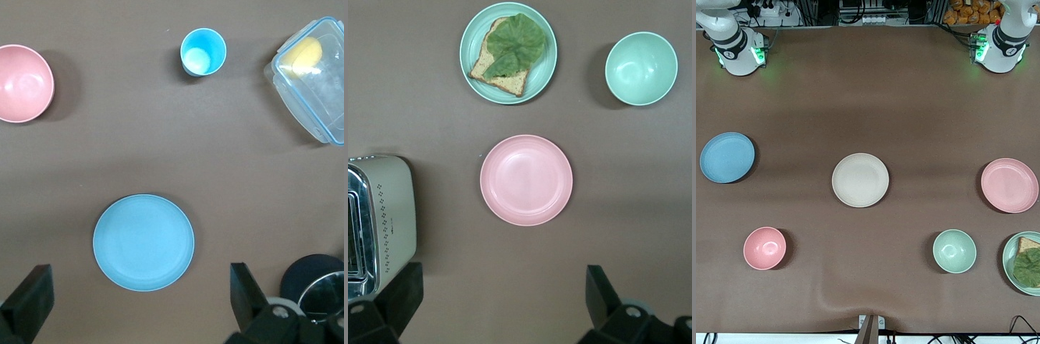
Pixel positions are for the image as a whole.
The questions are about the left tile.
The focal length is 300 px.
1. Estimate how far from the lens the light blue plate near (142,242) is.
Roughly 610 mm from the viewpoint.
2. Ignore everything else; how wide is the light blue plate near (142,242)?
My estimate is 202 mm.
